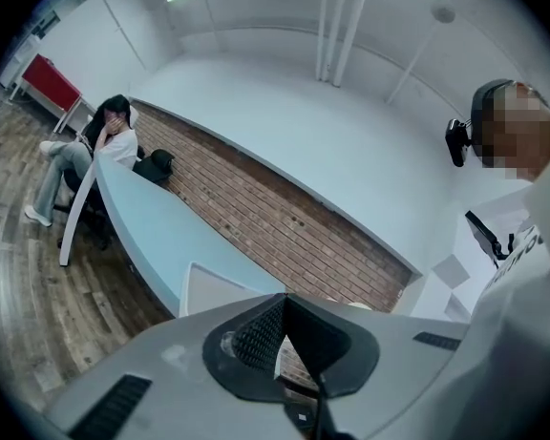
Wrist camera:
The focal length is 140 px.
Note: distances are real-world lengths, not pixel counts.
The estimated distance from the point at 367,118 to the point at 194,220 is 1.791 m.
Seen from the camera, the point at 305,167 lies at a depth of 1.041 m.
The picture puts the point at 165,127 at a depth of 1.458 m.
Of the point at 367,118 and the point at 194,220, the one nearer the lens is the point at 194,220.
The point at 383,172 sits 0.991 m from the camera.
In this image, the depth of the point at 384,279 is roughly 0.947 m.
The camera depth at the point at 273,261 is 1.049 m.
